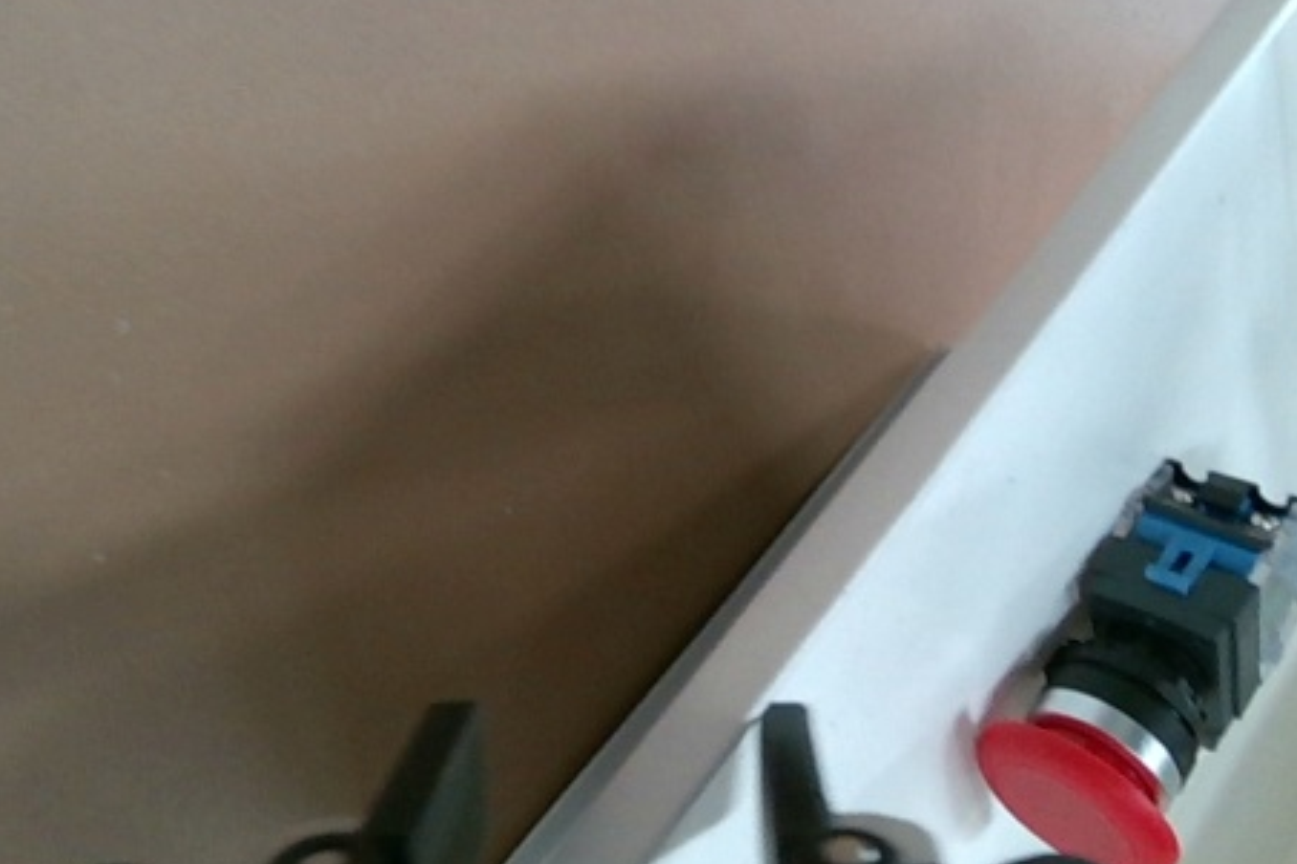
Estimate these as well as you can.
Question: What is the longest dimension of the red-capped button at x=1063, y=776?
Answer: Best guess, 0.041m.

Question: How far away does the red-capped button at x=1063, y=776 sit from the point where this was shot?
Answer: Its depth is about 0.209m.

